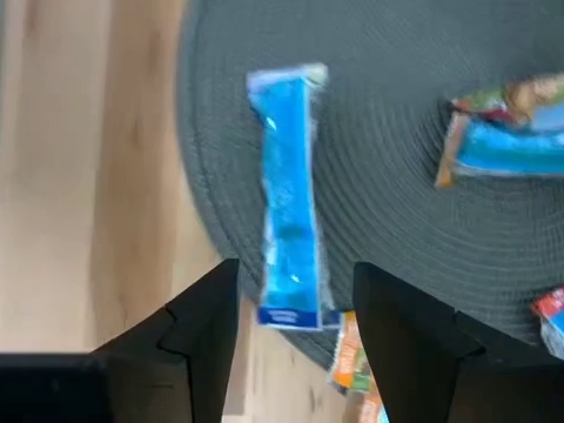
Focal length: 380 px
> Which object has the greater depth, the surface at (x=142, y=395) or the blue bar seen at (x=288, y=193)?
blue bar seen at (x=288, y=193)
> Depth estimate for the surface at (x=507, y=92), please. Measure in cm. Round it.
20
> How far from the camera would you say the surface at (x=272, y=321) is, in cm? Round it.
20
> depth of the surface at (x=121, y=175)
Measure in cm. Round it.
21
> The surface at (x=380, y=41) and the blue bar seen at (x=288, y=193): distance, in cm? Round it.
11
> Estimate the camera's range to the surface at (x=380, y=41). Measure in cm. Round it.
22
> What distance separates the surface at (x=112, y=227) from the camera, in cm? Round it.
20
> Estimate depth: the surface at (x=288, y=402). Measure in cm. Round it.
21
